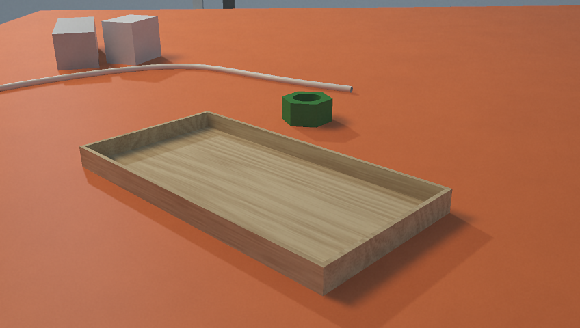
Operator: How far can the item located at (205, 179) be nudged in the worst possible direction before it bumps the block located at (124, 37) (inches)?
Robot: 8.9
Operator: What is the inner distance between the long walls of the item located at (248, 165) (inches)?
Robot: 3.5
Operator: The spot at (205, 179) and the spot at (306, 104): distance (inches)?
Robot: 4.4
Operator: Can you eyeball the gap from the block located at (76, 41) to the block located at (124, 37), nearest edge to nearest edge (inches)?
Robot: 0.3
